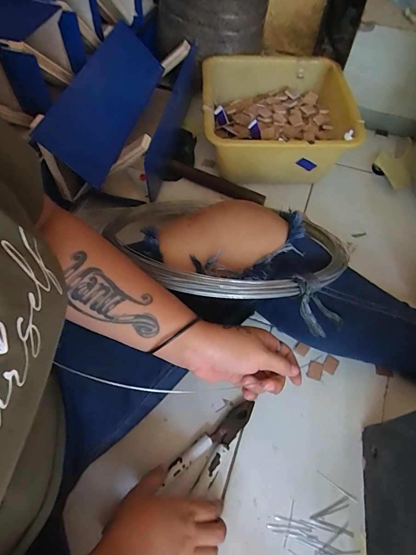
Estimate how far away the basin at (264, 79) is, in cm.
68.4
